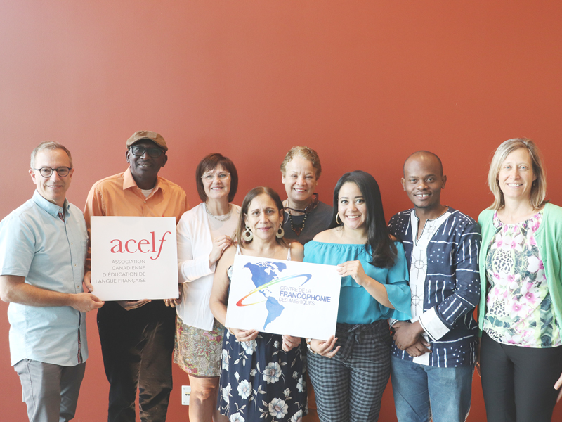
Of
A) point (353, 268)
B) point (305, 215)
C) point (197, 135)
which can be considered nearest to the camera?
point (353, 268)

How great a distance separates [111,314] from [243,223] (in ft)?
3.16

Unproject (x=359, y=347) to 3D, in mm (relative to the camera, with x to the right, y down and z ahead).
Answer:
(366, 637, 1727)

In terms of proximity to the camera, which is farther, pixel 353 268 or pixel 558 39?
pixel 558 39

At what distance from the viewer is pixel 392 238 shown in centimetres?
187

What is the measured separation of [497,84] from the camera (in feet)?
7.85

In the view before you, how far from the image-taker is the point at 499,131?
241 centimetres

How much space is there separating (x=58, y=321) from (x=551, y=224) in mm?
2325

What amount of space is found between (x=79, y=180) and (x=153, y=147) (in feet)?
3.05

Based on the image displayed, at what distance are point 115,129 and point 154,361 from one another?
1.59 m

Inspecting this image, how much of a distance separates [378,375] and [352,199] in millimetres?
838

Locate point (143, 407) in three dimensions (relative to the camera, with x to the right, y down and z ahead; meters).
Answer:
(-0.83, 1.19, 2.28)

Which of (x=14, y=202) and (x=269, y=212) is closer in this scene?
(x=269, y=212)

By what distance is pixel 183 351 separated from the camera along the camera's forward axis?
7.12ft

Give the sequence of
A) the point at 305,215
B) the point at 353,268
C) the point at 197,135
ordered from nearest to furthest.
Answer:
1. the point at 353,268
2. the point at 305,215
3. the point at 197,135

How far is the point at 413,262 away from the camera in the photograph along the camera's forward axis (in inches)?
70.4

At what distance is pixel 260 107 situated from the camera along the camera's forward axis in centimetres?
258

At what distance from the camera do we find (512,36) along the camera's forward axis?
238cm

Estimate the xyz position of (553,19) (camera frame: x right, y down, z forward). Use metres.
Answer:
(1.76, -1.24, 2.35)

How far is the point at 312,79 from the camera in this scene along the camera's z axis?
2.54m

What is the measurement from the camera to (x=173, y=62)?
263cm

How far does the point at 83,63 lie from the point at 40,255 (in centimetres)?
154

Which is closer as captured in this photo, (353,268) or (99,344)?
(353,268)
